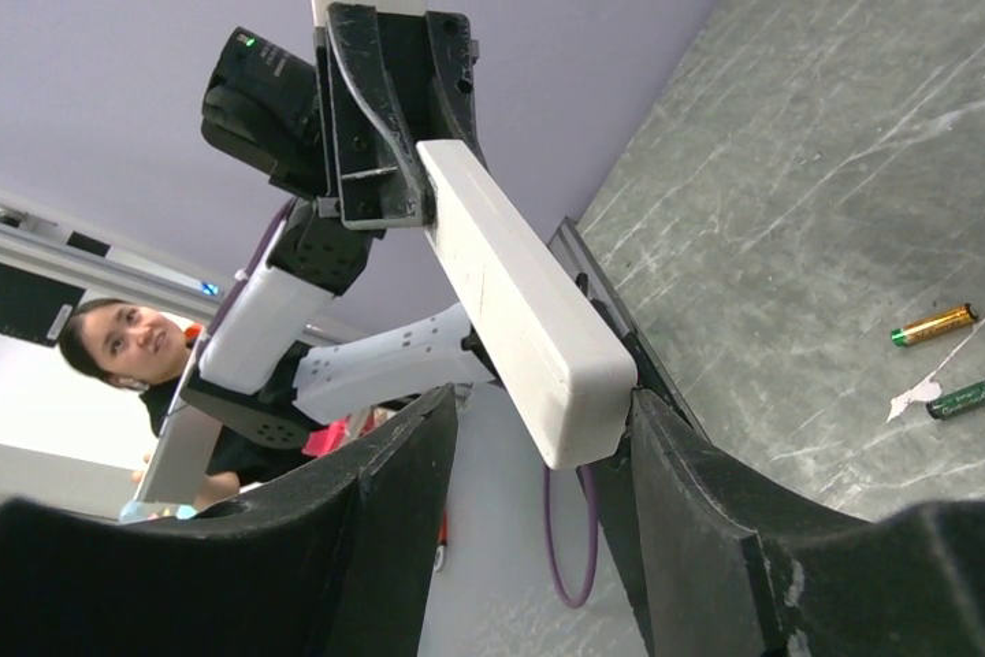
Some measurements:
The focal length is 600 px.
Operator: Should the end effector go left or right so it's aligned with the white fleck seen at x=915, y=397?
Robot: right
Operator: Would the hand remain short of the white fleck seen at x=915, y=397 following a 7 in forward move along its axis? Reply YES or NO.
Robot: NO
